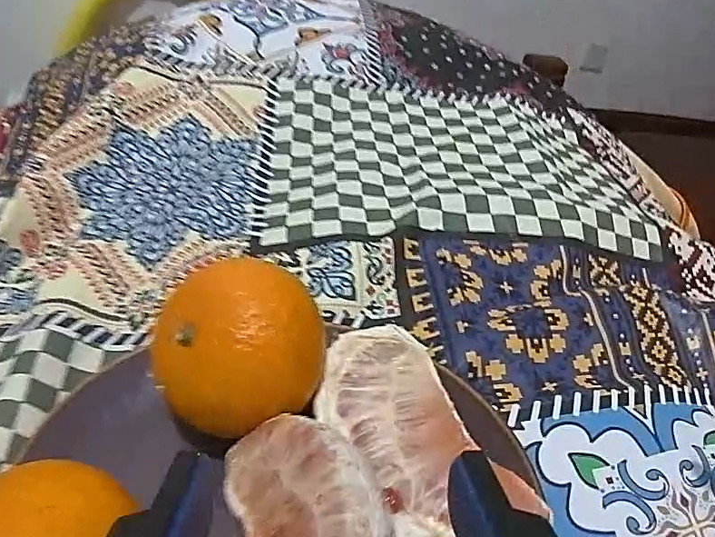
Does the large orange at (239, 342) have a width larger than 4 inches? Answer: no
From the camera's point of view, does the large orange at (239, 342) need to move closer or farther to get to the cloth at (435, 190)? Answer: farther
To be centred horizontally in the shot, must the large orange at (239, 342) move to the right or to the left? Answer: right
Tell me whether the cloth at (435, 190) is left or right of the large orange at (239, 342) in the image. Answer: right
Picture-wise, does getting the cloth at (435, 190) to the large orange at (239, 342) require moving it down or up? Answer: down
